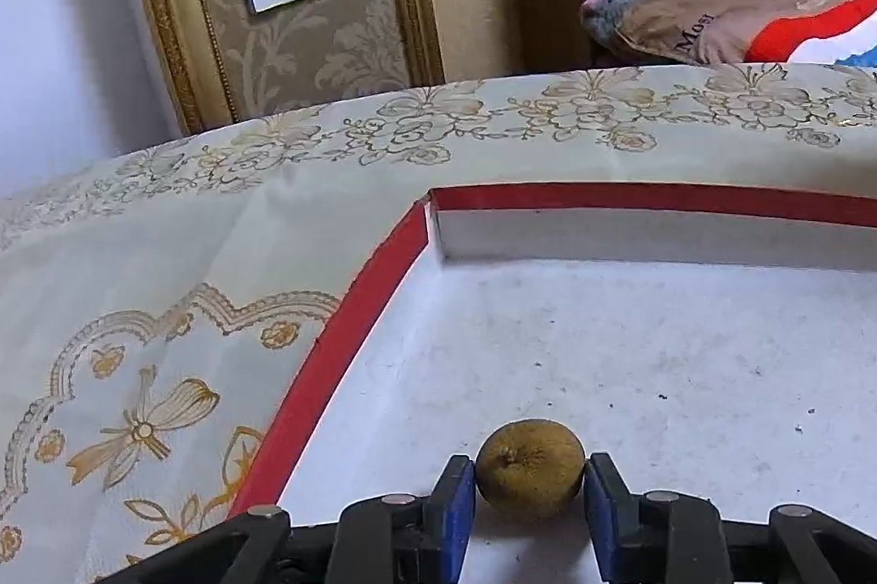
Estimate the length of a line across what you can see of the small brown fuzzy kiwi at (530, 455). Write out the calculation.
Physical span ≈ 2.7 cm
Endpoints: (517, 519), (539, 419)
Apparent span = √((539 − 517)² + (519 − 419)²) = 102 px
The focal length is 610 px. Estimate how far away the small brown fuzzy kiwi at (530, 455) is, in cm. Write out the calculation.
Depth = focal length × physical span ÷ apparent span = 610 × 2.7 ÷ 102 = 16.1 cm
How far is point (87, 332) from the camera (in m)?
0.260
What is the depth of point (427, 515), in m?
0.111
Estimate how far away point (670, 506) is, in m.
0.104
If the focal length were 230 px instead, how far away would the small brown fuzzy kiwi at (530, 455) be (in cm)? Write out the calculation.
Depth = focal length × physical span ÷ apparent span = 230 × 2.7 ÷ 102 = 6.1 cm
